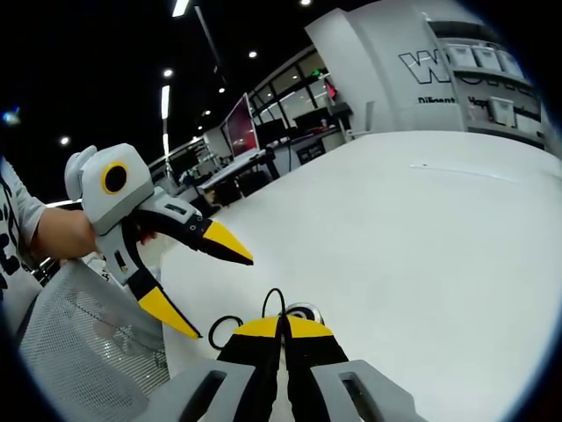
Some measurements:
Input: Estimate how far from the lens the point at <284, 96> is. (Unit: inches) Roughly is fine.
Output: 129 inches
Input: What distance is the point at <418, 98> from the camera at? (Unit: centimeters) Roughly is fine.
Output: 130 centimeters
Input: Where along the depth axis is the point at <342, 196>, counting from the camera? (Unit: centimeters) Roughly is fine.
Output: 35 centimeters
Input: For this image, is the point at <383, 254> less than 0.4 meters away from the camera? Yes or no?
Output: yes
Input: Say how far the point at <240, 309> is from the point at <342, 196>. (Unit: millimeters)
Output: 276 millimeters
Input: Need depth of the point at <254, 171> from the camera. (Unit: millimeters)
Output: 2321 millimeters
